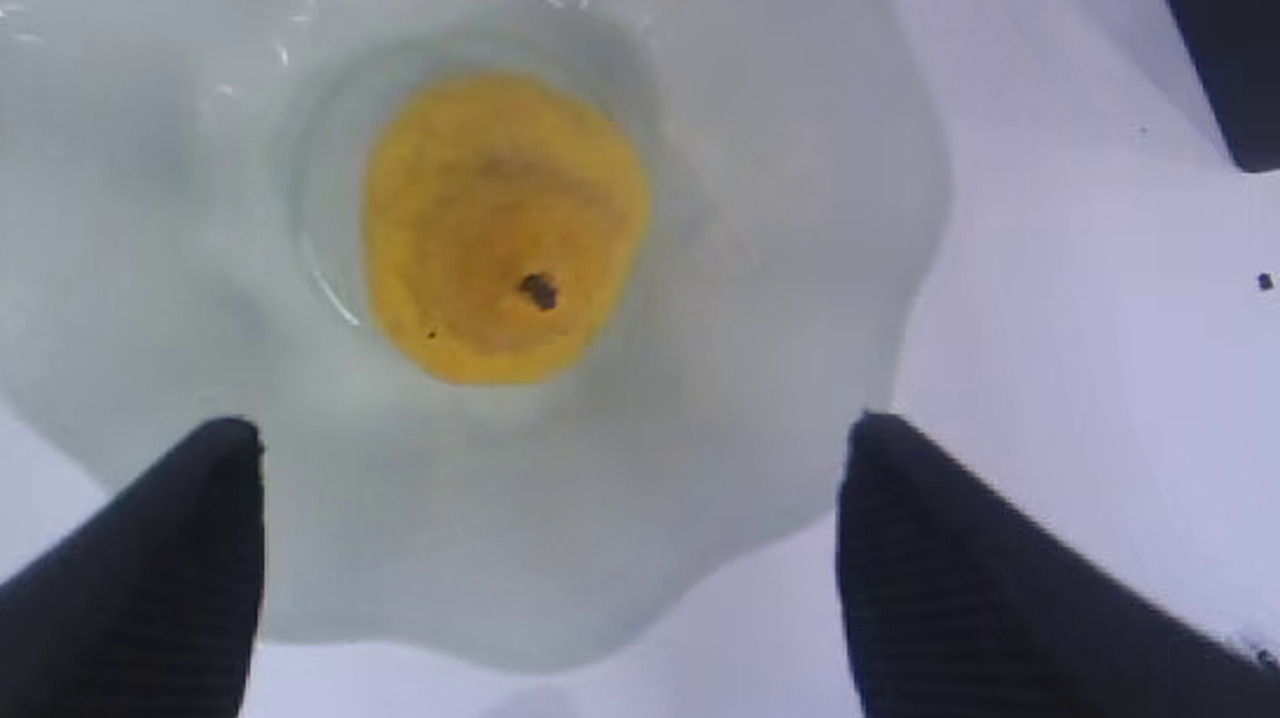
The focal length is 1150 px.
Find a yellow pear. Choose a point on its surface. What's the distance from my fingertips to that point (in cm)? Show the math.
Where the fingertips would meet: pixel (553, 498), depth ≈ 12.0 cm
Yellow pear: pixel (506, 258), depth ≈ 29.4 cm
Forward = object depth − fingertip depth = 29.4 − 12.0 = 17.4 cm
Right of the fingertips ≈ -0.9 cm
Down from the fingertips ≈ -1.5 cm
Distance = √(forward² + right² + down²) = √(17.4² + (-0.9)² + (-1.5)²) = 17.5 cm
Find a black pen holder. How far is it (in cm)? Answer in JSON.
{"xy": [1232, 26], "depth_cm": 30.4}
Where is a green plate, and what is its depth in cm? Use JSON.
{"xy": [111, 139], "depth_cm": 28.4}
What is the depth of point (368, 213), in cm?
29.5
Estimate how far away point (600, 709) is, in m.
0.293
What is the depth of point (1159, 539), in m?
0.313
